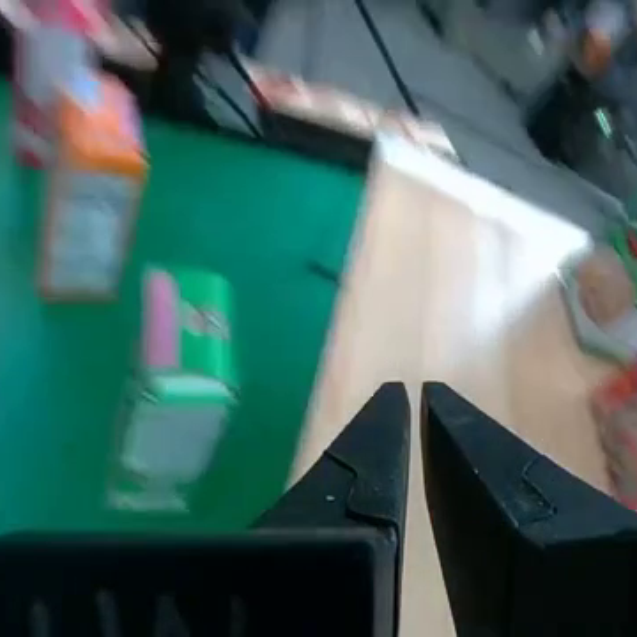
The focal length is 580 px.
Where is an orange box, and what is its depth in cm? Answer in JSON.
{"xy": [96, 179], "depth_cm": 31.8}
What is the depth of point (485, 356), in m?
0.295
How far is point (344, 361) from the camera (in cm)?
24.7
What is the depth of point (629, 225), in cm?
34.2
